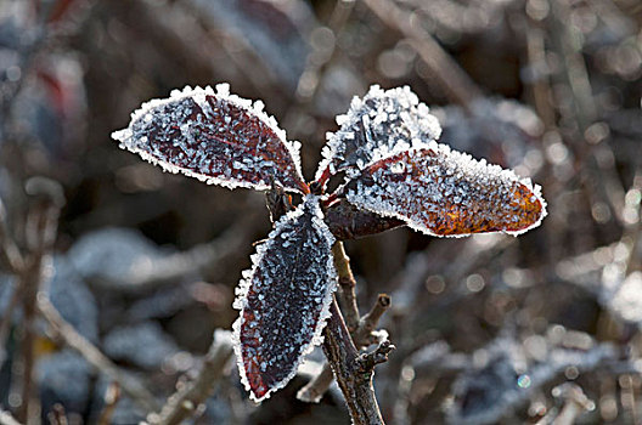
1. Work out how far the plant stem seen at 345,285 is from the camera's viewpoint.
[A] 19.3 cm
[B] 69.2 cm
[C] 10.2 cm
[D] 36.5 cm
[A] 19.3 cm
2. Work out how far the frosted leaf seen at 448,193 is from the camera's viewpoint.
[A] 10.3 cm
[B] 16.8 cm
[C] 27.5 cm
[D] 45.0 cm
[B] 16.8 cm
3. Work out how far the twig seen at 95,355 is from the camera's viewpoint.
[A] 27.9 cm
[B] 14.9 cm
[A] 27.9 cm
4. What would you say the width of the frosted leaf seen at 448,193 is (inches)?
0.4 in
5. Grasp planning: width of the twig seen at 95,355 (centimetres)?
0.3 cm
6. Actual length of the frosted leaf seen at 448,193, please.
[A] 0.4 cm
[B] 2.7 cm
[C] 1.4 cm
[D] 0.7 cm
[B] 2.7 cm
